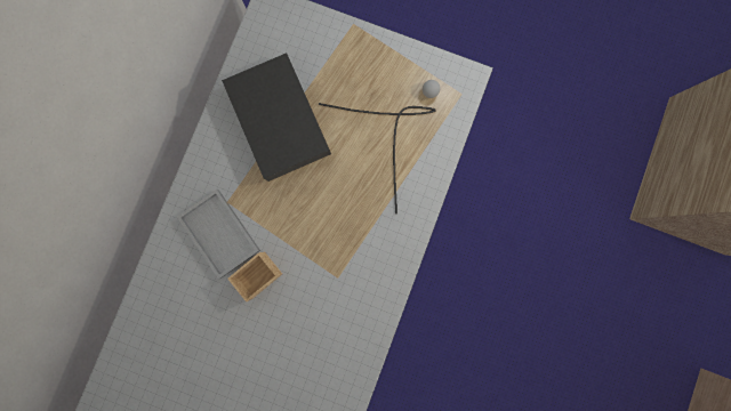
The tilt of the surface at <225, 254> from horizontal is 0 deg.
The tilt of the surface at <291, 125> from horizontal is 0 deg.
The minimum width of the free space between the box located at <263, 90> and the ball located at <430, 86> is 26 centimetres.
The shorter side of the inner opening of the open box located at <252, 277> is 6 centimetres.
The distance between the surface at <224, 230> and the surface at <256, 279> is 14 centimetres.
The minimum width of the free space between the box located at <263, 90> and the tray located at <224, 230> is 11 centimetres.
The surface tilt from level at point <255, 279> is 0 deg.
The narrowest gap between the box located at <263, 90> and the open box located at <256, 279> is 17 centimetres.
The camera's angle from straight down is 5 deg.
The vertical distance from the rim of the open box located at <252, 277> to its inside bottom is 5 centimetres.
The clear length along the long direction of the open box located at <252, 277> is 8 centimetres.
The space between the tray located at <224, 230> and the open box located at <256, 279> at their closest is 1 centimetre.
